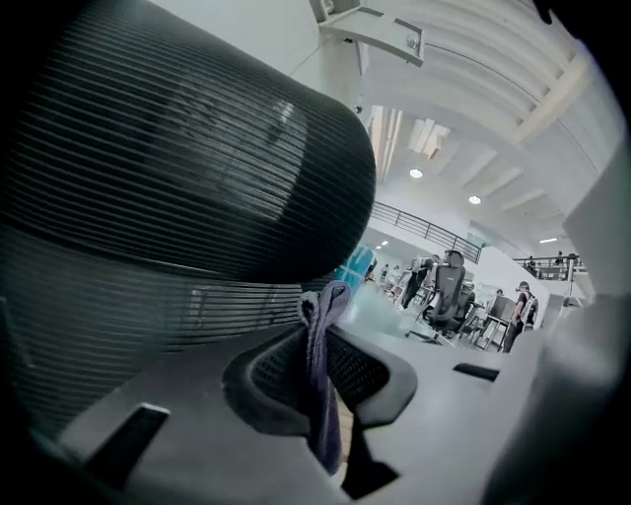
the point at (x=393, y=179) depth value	614.6 cm
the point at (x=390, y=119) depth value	347.0 cm
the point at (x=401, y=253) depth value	651.7 cm
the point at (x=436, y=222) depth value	580.9 cm
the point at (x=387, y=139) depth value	429.6 cm
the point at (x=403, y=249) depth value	647.7 cm
